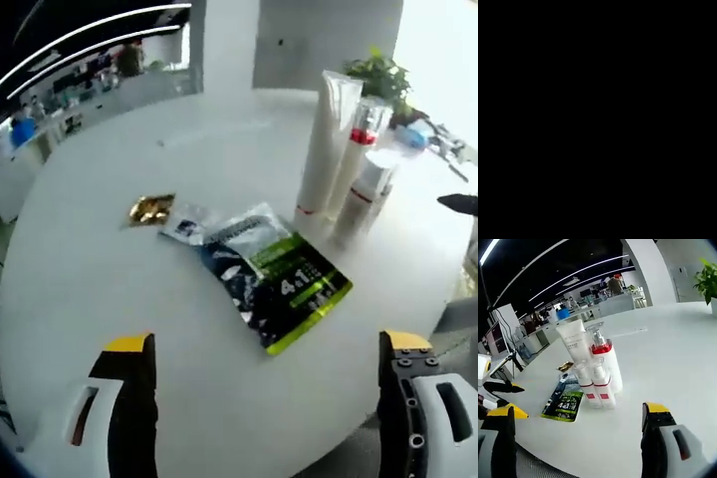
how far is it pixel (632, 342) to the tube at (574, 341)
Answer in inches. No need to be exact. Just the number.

12

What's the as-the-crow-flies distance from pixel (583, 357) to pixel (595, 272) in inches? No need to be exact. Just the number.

231

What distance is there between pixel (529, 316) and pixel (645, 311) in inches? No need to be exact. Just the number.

209

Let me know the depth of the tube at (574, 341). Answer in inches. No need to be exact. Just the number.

8

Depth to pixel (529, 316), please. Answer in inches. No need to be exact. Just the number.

170

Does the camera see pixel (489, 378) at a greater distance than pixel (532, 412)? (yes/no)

No

